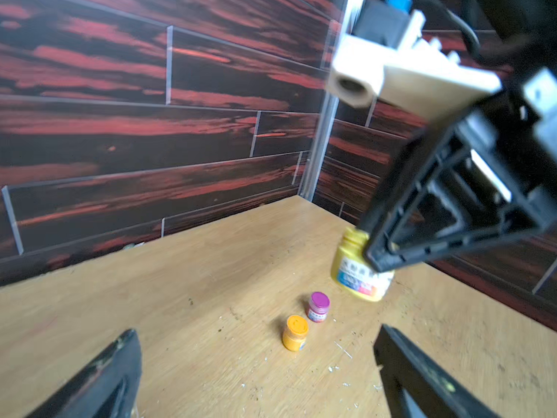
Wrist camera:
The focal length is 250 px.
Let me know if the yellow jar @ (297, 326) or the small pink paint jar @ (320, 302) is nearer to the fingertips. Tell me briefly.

The yellow jar is nearest.

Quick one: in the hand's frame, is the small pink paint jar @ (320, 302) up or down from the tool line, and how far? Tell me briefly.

It's 234 mm down in the gripper's frame.

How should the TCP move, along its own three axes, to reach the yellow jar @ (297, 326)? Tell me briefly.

Move 59 mm right, 224 mm down and 177 mm forward.

